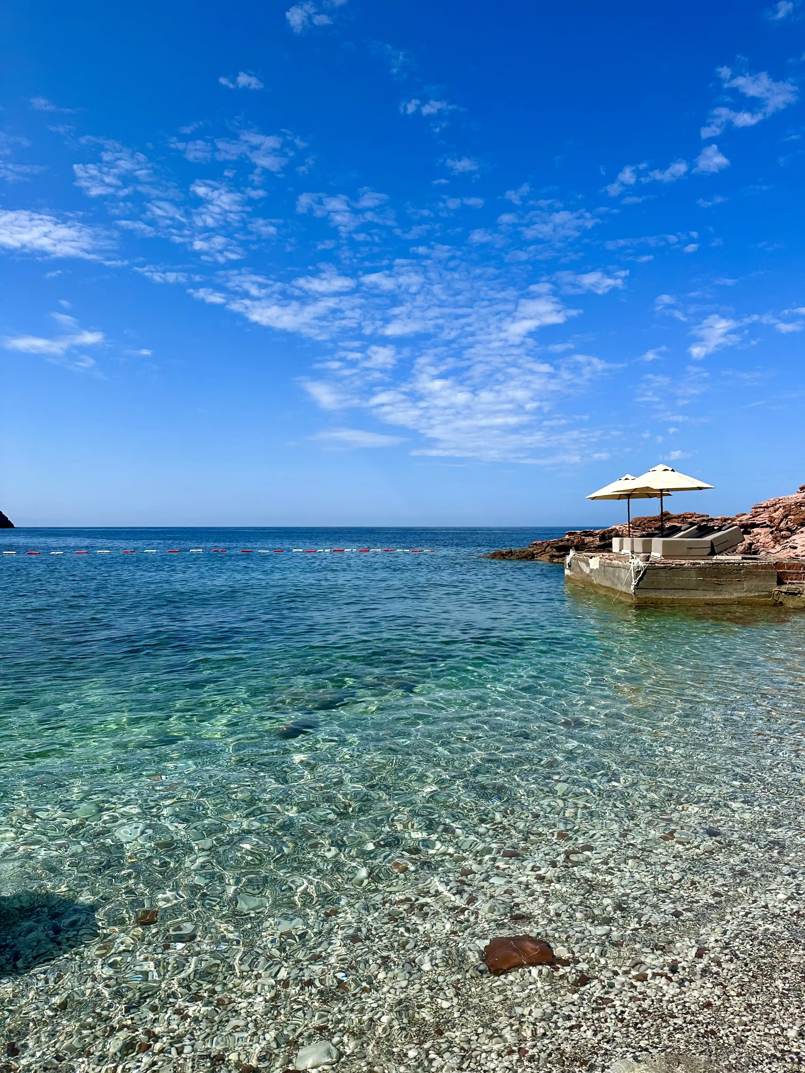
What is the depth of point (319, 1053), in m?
3.072
